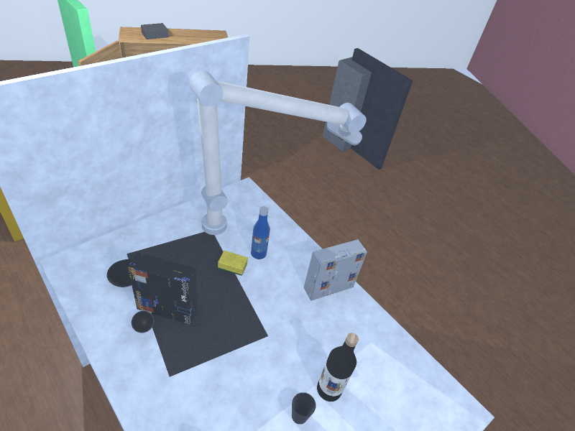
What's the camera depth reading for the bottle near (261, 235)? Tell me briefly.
151 centimetres or so.
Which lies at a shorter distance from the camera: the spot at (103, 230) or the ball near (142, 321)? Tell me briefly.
Going with the ball near (142, 321).
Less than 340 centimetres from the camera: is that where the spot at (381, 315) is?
yep
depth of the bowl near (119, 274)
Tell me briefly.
148 centimetres from the camera.
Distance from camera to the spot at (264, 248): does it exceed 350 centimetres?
nope
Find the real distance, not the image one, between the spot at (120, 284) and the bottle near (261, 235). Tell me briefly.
Estimated: 50 centimetres.
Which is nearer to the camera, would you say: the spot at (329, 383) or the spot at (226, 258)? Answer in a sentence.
The spot at (329, 383) sits closer.
